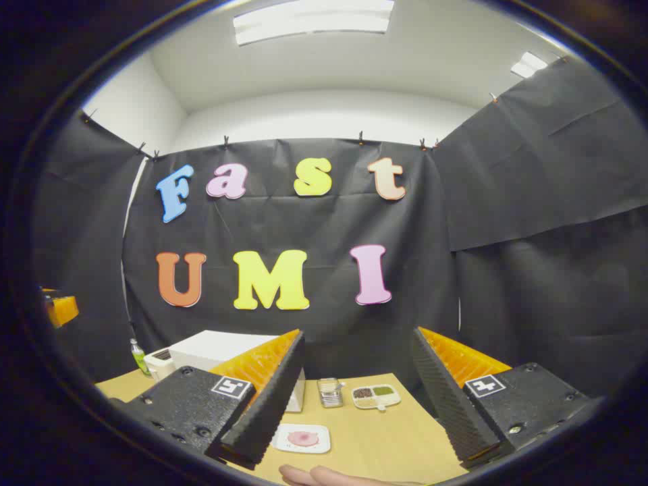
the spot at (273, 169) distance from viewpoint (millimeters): 1062
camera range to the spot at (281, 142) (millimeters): 1096
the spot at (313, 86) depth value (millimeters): 1696
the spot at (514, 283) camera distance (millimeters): 582
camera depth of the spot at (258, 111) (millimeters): 1621
